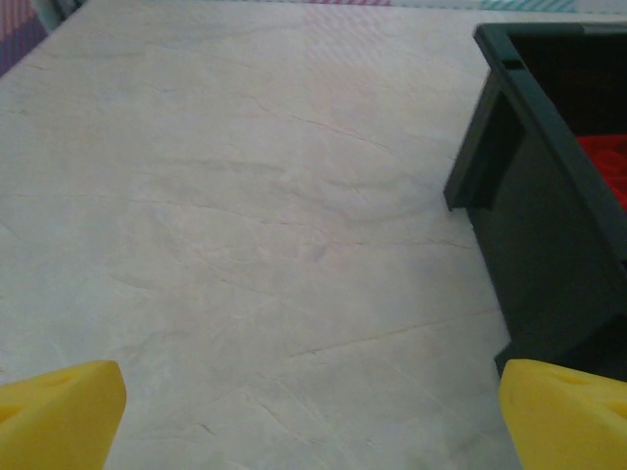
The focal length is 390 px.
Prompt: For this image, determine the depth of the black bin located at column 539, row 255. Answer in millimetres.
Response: 133 millimetres.

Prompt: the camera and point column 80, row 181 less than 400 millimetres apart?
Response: Yes.

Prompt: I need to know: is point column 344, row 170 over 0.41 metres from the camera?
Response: No.

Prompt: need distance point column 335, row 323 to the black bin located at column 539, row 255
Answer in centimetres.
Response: 8.2 centimetres.

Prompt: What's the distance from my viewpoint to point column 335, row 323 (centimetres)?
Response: 16.4 centimetres.

